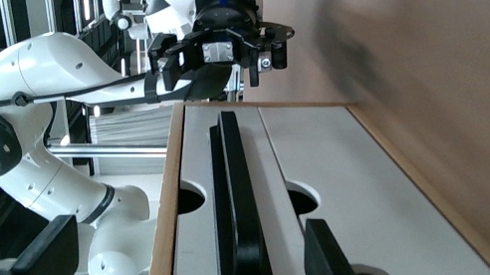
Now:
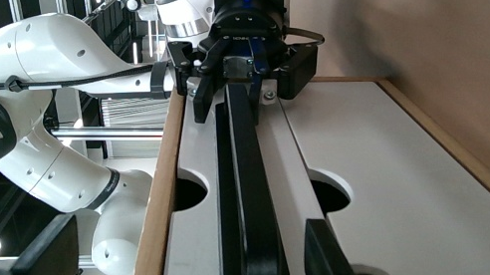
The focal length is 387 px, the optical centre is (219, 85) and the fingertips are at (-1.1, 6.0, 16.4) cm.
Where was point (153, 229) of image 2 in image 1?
[164, 226]
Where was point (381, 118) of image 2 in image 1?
[347, 137]
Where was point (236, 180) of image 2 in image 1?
[228, 189]
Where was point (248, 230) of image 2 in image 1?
[238, 224]
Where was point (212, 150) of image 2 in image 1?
[208, 166]
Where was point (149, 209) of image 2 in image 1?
[160, 209]
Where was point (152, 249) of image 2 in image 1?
[165, 241]
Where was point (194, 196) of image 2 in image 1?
[194, 203]
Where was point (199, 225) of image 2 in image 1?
[200, 224]
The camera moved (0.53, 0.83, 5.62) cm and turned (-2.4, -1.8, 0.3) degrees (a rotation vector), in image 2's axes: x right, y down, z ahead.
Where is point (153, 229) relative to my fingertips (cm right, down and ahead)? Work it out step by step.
In image 1: (164, 226)
Lens distortion: small
With the camera's turn undone = (164, 226) rotated by (2.4, 1.8, -0.3) degrees = (178, 208)
Parallax in x = 178 − 153 = 25 px
Pixels from centre = 178 − 219 = -41 px
Depth = (focal length × move right − pixels from centre × move ahead) ÷ parallax = (387 × 0.53 − (-41) × 5.62) ÷ 25 = (205.11 − (-230.42)) ÷ 25 = 435.53 ÷ 25 = 17.4 cm
Right of the camera = (x − centre x) × depth ÷ focal length = (153 − 219) × 17.4 ÷ 387 = -3.0 cm
Down from the camera = (y − centre y) × depth ÷ focal length = (229 − 85) × 17.4 ÷ 387 = 6.5 cm
From the fingertips = (right, down, depth) − fingertips = (-3.0, 6.5, 17.4) − (-1.1, 6.0, 16.4) = (-1.9, 0.5, 1.0) cm
Would closing now pinch that exact spot? maybe
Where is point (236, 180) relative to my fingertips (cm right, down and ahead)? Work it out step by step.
In image 1: (228, 189)
Lens distortion: small
With the camera's turn undone = (228, 189) rotated by (2.4, 1.8, -0.3) degrees = (241, 172)
Parallax in y = 172 − 180 = -8 px, too small to triangulate
Depth ≈ 17.6 cm
Right of the camera = (x − centre x) × depth ÷ focal length = (236 − 219) × 17.6 ÷ 387 = 0.8 cm
Down from the camera = (y − centre y) × depth ÷ focal length = (180 − 85) × 17.6 ÷ 387 = 4.3 cm
From the fingertips = (right, down, depth) − fingertips = (0.8, 4.3, 17.6) − (-1.1, 6.0, 16.4) = (1.9, -1.7, 1.2) cm
Would closing now pinch that exact spot? maybe
